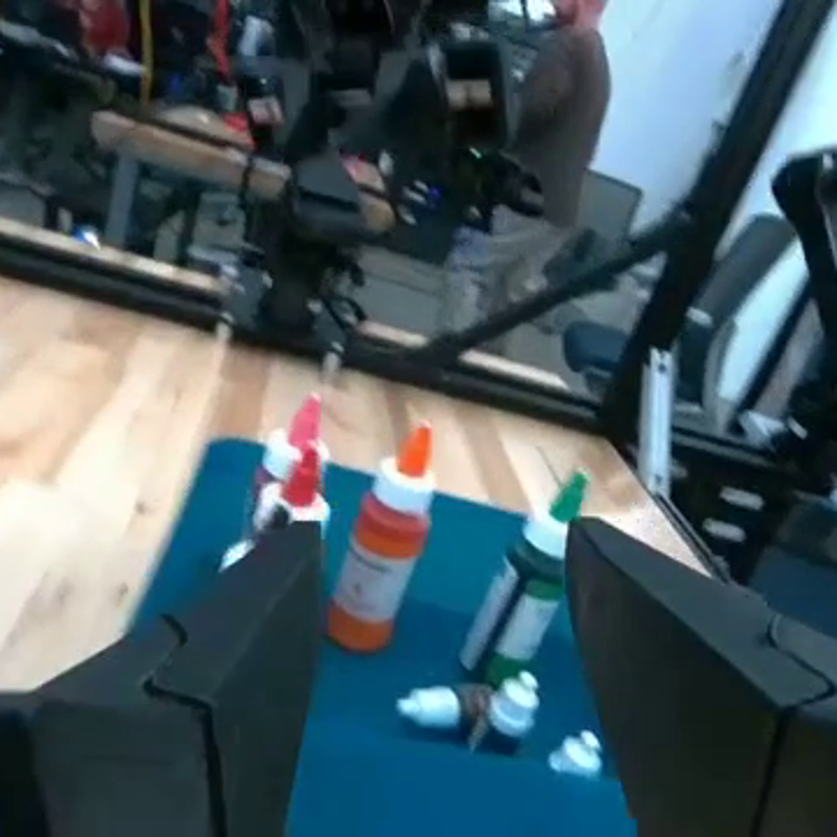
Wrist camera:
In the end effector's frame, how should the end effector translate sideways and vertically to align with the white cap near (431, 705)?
1.1 cm to the right; 17.9 cm down.
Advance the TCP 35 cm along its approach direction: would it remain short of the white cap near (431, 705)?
No.
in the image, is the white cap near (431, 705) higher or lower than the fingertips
Lower.
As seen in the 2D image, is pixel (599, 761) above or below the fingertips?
Below.
